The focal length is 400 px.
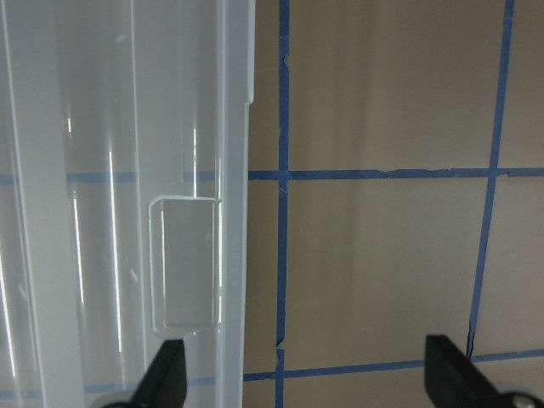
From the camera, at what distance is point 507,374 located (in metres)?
0.516

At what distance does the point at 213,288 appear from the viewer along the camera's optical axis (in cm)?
43.5

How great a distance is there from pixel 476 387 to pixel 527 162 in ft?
1.385

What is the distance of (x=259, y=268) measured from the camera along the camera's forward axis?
437 mm

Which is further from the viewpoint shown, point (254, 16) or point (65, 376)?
point (65, 376)

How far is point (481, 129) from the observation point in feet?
1.419

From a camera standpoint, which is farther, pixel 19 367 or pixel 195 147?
pixel 19 367

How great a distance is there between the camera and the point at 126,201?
401mm

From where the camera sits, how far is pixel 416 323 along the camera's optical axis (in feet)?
1.572

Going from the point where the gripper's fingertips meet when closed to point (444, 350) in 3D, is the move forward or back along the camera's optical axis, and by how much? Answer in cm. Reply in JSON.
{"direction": "back", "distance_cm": 2.9}

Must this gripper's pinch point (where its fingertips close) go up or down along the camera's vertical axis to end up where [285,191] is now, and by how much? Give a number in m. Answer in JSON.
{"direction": "up", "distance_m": 0.071}

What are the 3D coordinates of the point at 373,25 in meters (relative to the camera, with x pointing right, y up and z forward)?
(0.099, 0.177, 0.393)

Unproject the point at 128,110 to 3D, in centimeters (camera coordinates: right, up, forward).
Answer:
(-14.0, 9.0, 38.2)

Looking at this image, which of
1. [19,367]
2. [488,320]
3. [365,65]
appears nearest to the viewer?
[365,65]

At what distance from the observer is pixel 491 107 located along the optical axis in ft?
1.405

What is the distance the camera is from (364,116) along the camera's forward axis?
0.413m

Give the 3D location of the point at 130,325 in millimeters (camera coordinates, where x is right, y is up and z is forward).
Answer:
(-157, -134, 433)

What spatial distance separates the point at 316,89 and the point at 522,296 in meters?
0.364

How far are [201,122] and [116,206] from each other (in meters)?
0.122

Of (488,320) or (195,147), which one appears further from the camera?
(488,320)

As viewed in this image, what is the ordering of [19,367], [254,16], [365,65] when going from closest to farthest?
1. [254,16]
2. [365,65]
3. [19,367]

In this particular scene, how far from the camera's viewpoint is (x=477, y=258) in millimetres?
469

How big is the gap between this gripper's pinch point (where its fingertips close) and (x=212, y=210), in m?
0.271

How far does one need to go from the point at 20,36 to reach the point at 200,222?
236 millimetres

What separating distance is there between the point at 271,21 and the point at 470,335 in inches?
17.17

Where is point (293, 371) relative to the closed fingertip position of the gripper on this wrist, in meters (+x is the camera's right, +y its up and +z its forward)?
(0.012, -0.142, 0.313)

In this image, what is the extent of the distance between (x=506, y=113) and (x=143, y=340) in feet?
1.548
